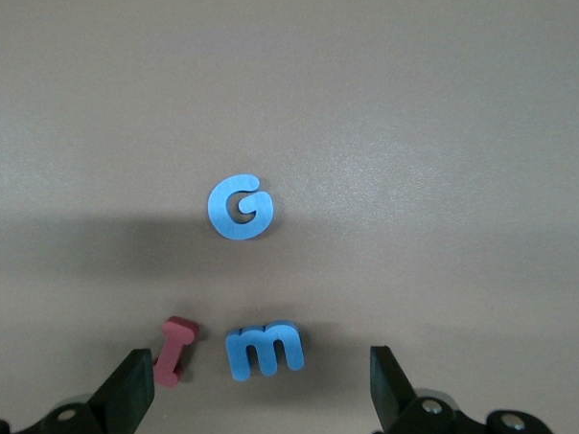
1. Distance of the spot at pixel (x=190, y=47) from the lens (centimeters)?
Approx. 18.7 cm
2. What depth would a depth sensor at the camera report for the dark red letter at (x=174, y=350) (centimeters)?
Approx. 18.1 cm
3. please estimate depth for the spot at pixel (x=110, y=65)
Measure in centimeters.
Approx. 18.6 cm
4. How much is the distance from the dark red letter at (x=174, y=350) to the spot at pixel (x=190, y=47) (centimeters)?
Approx. 15.2 cm
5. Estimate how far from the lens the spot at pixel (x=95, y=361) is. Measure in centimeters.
Approx. 18.7 cm
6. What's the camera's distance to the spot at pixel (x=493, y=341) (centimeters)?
Approx. 19.1 cm
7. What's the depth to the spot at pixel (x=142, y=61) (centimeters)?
Approx. 18.7 cm
